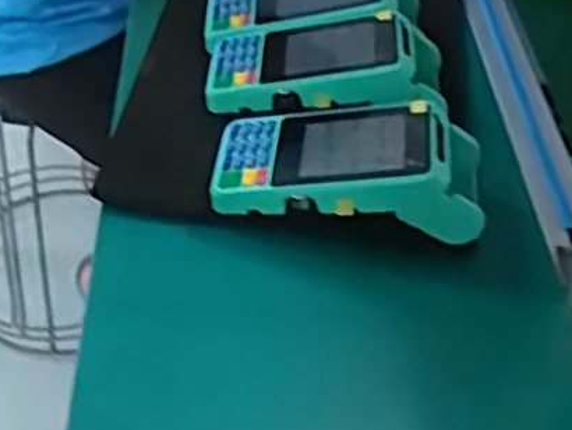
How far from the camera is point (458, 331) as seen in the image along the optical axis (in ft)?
1.878

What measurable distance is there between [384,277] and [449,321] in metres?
0.054

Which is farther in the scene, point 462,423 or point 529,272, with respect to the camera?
point 529,272

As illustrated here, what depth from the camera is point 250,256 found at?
59.8 centimetres

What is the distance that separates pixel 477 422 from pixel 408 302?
84mm

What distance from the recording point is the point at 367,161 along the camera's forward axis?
0.587 m

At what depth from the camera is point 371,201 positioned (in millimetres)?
576

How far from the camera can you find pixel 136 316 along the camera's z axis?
0.588 metres

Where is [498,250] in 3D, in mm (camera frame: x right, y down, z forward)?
(145, 24, 636)

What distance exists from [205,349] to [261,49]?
9.23 inches

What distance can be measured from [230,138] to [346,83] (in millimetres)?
89

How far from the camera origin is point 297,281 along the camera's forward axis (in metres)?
0.591

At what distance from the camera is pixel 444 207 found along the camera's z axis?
1.875ft

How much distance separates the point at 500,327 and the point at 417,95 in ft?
0.535

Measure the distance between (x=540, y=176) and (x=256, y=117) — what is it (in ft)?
0.725

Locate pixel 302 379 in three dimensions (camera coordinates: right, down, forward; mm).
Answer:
(10, 99, 573)

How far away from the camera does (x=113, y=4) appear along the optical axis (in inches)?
36.16

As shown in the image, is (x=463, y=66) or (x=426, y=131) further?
(x=463, y=66)

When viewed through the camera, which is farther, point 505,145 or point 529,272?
point 505,145

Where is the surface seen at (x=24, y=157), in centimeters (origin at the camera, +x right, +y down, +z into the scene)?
(-35.4, -7.9, 126.4)

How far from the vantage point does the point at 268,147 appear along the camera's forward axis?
61.1 cm

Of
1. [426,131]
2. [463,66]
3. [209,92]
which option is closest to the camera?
[426,131]

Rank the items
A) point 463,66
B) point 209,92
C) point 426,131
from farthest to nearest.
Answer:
point 463,66 → point 209,92 → point 426,131
